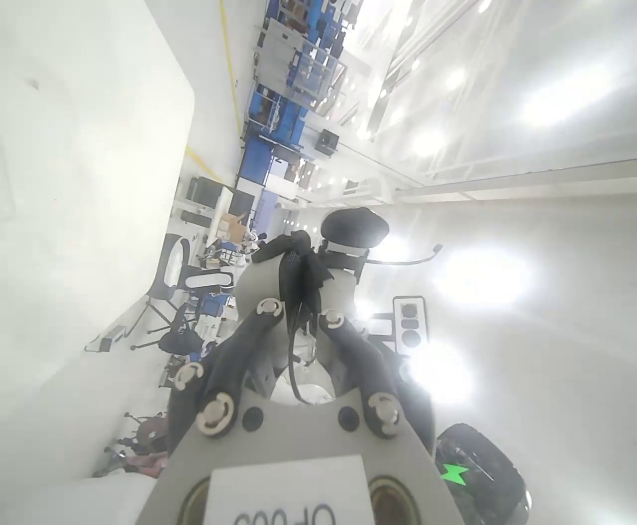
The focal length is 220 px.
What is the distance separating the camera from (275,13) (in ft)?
13.807

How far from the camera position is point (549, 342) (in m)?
3.171

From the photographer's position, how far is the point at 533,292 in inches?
135.45

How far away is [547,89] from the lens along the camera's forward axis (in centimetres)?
339.3

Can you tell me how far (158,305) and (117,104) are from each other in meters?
3.265

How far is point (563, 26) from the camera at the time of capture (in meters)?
3.254

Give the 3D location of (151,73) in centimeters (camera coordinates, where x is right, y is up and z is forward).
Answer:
(-28.3, 34.0, 40.4)

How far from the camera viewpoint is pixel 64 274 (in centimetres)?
32.9

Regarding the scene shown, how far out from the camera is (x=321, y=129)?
5.988 meters

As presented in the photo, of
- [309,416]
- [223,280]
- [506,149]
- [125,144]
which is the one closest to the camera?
[309,416]

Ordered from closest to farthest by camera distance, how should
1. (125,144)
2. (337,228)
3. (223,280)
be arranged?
(337,228), (125,144), (223,280)

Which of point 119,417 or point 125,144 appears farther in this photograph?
point 119,417

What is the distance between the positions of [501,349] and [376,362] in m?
4.973

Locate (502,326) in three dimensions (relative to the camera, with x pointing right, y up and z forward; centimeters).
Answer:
(326.0, -110.0, 369.3)

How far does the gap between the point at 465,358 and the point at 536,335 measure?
3.815ft

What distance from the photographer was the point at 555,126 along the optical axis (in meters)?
3.277

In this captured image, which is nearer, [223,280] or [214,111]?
[223,280]

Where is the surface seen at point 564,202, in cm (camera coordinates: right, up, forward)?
(381.4, 86.2, 328.5)

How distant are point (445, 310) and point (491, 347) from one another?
96.4cm

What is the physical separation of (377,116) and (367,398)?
838.7 cm

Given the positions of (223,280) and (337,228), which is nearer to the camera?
(337,228)

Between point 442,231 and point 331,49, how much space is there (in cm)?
464.4

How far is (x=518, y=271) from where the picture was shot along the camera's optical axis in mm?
3661
